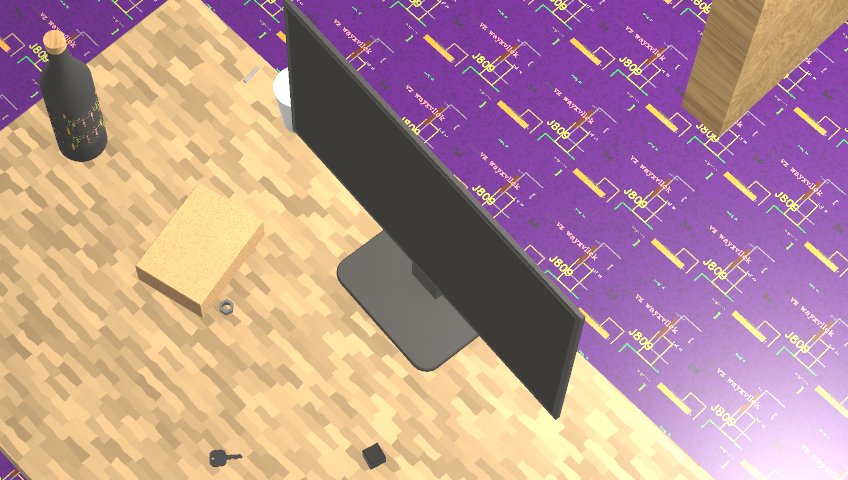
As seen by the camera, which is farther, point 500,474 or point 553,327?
point 500,474

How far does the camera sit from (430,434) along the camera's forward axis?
111.49 inches

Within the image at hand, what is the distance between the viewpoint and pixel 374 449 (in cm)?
279.4

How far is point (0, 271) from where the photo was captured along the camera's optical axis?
2.92m

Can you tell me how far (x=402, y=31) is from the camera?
3908 mm

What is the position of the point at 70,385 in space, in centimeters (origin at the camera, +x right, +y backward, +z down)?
(-51.1, -284.9, 21.0)

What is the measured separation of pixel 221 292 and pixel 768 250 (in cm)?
125.3

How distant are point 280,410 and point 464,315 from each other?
0.30 metres

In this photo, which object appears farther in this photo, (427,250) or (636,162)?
(636,162)

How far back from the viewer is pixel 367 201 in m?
2.85

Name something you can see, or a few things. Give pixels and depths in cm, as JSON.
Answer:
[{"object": "key", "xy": [221, 458], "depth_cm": 280.5}, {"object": "monitor", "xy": [427, 234], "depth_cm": 271.6}]

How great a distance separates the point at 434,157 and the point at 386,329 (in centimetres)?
44.7

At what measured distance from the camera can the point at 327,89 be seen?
2685 mm

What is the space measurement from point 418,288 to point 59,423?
1.825ft

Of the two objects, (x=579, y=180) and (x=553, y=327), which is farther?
(x=579, y=180)

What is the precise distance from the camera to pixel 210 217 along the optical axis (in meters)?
2.91

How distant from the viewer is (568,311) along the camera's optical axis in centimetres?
244.2

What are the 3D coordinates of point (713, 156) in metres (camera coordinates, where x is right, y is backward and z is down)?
(0.559, -3.809, -0.161)
